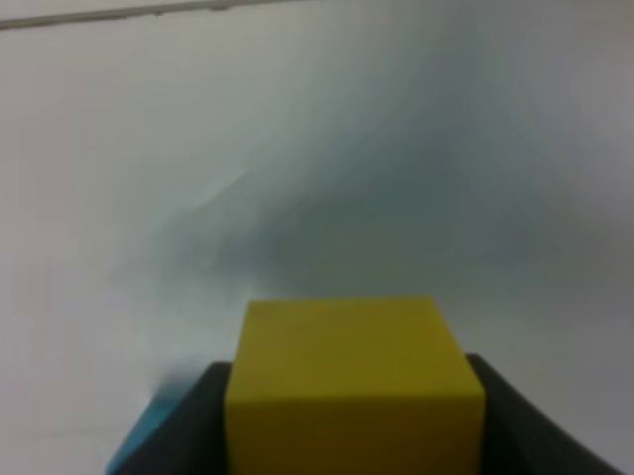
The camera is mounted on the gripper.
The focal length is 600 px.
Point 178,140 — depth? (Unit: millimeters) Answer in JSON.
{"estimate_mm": 181}
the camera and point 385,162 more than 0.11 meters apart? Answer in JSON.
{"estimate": true}
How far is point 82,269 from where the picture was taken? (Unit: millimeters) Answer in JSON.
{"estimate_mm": 187}
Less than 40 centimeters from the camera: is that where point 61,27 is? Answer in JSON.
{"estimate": true}
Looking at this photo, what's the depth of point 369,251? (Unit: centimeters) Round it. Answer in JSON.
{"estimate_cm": 18}
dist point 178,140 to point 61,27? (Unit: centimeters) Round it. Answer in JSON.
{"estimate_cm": 5}
